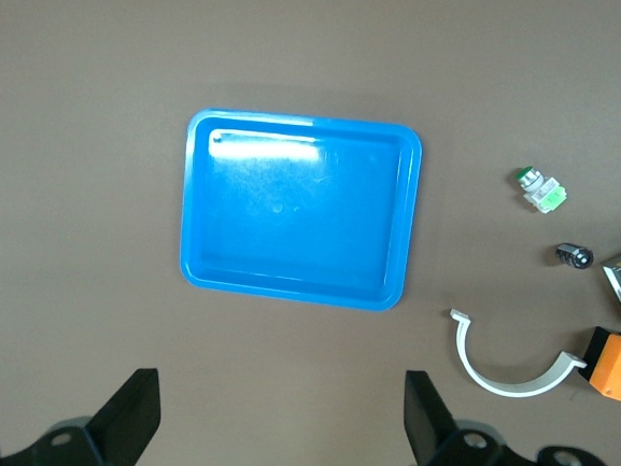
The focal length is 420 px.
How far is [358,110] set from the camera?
0.597m

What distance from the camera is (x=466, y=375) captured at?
629mm

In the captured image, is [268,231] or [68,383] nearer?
[268,231]

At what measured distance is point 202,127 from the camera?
604 mm

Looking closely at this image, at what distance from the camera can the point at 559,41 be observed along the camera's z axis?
55.6 cm

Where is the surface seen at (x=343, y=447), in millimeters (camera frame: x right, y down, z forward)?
(54, 346, 667)

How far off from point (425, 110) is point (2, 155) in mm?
666

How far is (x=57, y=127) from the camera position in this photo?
650 mm

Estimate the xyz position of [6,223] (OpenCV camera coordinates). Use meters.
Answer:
(-0.502, -0.016, 0.681)

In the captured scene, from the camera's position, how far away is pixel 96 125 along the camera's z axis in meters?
0.643

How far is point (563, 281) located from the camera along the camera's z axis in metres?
0.596

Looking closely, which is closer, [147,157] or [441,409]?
[441,409]

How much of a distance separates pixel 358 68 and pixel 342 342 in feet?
1.333

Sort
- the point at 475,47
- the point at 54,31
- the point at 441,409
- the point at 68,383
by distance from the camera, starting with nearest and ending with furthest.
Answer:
1. the point at 441,409
2. the point at 475,47
3. the point at 54,31
4. the point at 68,383

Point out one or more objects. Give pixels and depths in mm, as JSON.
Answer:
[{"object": "blue tray", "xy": [299, 222], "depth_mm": 626}]

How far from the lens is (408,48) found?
1.897 feet

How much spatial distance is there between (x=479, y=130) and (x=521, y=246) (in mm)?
176

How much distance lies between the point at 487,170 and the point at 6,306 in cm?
80.4
